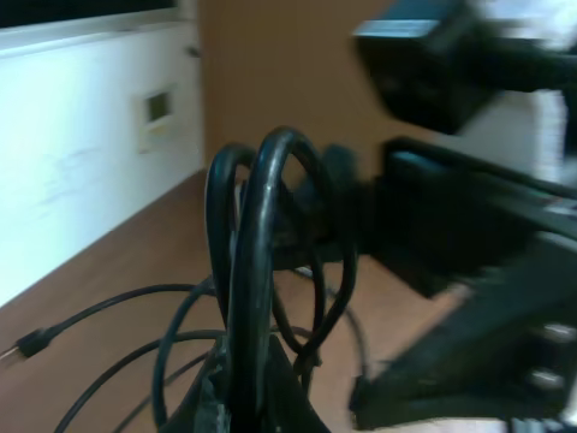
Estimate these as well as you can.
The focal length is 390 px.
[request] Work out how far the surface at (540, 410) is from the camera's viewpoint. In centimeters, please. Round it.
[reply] 14
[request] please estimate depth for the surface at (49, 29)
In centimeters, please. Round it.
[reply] 59
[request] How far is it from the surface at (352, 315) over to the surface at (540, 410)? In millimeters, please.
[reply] 527
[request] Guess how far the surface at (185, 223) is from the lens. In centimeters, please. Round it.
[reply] 84
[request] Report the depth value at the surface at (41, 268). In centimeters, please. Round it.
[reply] 65
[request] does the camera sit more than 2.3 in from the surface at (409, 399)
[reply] yep
